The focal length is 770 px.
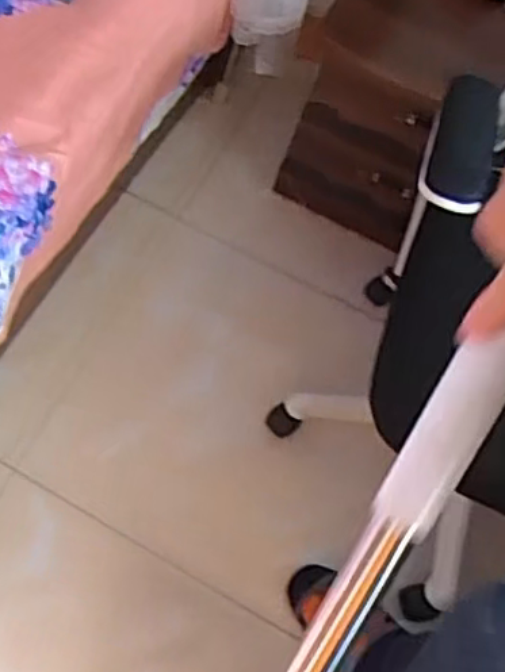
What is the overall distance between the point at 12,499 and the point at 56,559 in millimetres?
114

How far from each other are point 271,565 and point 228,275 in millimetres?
554

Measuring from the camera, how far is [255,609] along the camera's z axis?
1249 millimetres

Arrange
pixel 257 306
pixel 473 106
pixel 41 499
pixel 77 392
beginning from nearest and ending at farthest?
pixel 473 106
pixel 41 499
pixel 77 392
pixel 257 306

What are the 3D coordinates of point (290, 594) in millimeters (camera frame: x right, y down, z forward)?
(51, 396, 1267)

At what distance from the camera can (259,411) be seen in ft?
4.76

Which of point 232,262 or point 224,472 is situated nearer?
point 224,472

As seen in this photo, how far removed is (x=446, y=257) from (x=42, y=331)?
27.80 inches

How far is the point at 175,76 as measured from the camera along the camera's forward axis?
1.25 m

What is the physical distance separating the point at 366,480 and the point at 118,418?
43.6cm

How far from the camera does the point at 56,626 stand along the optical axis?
1.19 m

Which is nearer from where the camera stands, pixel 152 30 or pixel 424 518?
pixel 424 518

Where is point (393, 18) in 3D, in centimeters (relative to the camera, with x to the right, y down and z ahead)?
(23.1, -52.9, 127.5)

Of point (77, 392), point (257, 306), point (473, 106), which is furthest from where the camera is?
point (257, 306)

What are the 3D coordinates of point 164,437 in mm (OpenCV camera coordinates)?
(-161, 178, 1386)

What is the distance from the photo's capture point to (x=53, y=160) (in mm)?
984

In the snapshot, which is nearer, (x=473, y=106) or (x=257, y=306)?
(x=473, y=106)

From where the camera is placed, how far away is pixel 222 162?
5.271ft

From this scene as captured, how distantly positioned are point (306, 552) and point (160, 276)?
0.56 metres

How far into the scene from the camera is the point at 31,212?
0.97 meters

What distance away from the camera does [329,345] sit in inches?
60.57

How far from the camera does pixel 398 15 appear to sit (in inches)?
50.29

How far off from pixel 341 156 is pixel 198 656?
87.7cm
